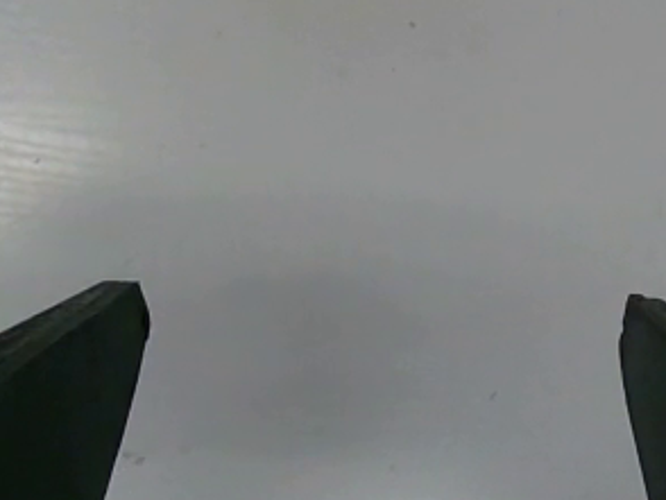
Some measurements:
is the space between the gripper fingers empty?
Yes, there's nothing between them but the bare surface.
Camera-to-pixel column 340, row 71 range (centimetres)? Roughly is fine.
about 39 cm
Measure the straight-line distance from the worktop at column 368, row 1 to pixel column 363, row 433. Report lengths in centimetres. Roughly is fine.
about 19 cm
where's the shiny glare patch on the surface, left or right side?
left side, towards the top
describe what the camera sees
A plain pale grey surface with a few small specks and a patch of glare, with two dark gripper fingers at the lower left and right edges.
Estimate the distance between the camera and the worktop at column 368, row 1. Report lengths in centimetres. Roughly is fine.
about 39 cm
